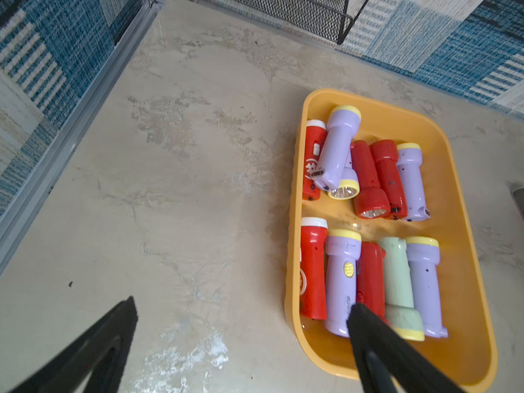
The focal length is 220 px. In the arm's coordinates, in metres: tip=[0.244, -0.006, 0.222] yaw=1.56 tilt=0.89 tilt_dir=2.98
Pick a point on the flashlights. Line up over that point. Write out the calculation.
Flashlights: pixel (313, 272)
Where the gripper would land: (216, 301)
Gap right in the image ≈ 0.116 m
Gap up in the image ≈ 0.030 m
Image right, in the arm's axes = (cos(yaw), sin(yaw)) = (cos(1.56), sin(1.56)) = (0.011, 1.000)
Image up, in the arm's axes = (-sin(yaw), cos(yaw)) = (-1.000, 0.011)
Move = gap right × image right + gap up × image up = 0.116 × (0.011, 1.000) + 0.030 × (-1.000, 0.011) = (-0.029, 0.116) m
Target = tip + move = (0.244, -0.006) + (-0.029, 0.116) = (0.215, 0.110) m
Distance to move = √((-0.029)² + 0.116²) = 0.120 m
Lined up before the move (within 0.02 m)? 0.120 ≥ 0.02, so no
